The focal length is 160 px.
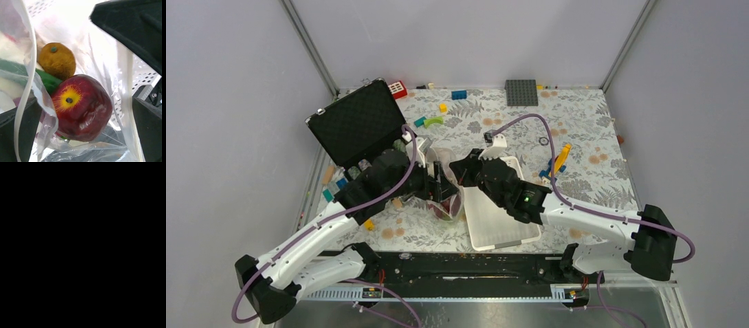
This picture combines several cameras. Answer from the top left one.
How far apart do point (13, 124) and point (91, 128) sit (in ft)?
0.30

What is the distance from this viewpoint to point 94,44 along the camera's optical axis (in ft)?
1.30

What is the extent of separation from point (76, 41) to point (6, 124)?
12.36 inches

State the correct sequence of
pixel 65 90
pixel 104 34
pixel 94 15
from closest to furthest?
pixel 94 15
pixel 65 90
pixel 104 34

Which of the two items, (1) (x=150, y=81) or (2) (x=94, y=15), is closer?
(2) (x=94, y=15)

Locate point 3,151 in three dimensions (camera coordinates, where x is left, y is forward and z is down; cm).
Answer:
(4.1, 8.5, 3.7)

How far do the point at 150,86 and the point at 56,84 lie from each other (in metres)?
0.29

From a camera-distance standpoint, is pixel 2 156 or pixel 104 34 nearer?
pixel 2 156

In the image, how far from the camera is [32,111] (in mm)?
126

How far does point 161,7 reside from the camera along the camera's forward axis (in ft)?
0.32

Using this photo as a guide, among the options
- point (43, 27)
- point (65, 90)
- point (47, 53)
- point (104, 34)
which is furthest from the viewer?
point (104, 34)

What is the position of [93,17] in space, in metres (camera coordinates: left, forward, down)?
(-0.009, 0.114, -0.046)

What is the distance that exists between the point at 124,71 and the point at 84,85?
283 mm

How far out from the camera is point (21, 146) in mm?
107

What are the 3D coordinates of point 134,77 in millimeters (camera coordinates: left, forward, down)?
(-157, 450, -9)

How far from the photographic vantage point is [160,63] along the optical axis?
0.373 feet

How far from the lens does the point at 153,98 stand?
475mm

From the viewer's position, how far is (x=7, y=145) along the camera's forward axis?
0.292 feet

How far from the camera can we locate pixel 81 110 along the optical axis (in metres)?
0.16

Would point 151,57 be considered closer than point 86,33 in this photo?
Yes

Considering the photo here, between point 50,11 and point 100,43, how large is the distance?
14.1 centimetres

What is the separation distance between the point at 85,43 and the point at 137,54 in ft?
0.92

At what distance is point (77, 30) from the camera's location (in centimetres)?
37.9
